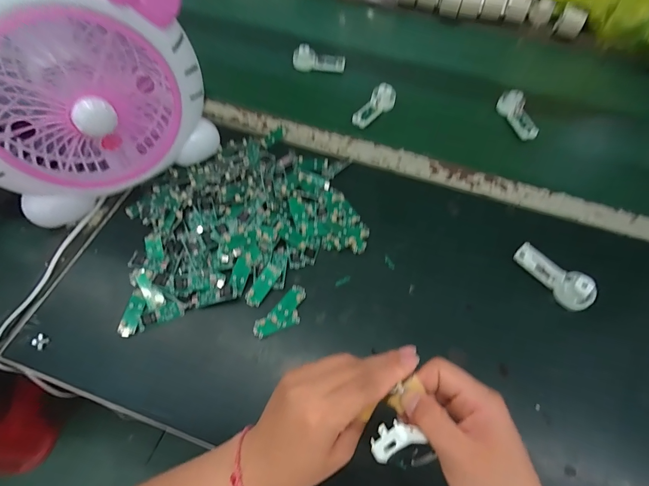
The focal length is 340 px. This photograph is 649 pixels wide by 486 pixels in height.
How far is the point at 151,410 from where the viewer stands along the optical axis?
1.181 feet

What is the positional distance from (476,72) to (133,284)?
2.530 ft

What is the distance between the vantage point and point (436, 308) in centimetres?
40.5

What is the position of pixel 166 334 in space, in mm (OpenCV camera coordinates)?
(-177, 102, 385)

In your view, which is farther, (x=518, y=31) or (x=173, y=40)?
(x=518, y=31)

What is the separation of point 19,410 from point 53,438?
14.9 centimetres

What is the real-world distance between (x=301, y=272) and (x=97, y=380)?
0.24 meters

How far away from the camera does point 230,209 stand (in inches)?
17.41

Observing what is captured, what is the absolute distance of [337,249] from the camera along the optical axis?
431 millimetres

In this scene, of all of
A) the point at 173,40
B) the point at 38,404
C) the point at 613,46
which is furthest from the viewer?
the point at 38,404

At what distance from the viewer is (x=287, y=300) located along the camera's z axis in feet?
1.31

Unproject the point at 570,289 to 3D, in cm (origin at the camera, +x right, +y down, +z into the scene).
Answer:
(28.7, 5.4, 40.1)

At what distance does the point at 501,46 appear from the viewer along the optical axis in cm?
70.9

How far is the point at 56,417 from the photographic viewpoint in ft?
3.05

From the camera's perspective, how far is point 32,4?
0.912ft

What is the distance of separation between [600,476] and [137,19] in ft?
2.04

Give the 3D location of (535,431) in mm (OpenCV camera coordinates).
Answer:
(211, 189, 344)

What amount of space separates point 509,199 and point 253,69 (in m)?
0.90

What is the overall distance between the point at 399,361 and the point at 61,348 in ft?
1.19

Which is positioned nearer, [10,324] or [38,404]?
[10,324]

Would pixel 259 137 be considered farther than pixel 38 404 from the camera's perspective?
No

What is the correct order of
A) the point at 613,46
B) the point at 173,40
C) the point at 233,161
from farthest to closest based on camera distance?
the point at 613,46 → the point at 233,161 → the point at 173,40

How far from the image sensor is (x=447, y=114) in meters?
0.79
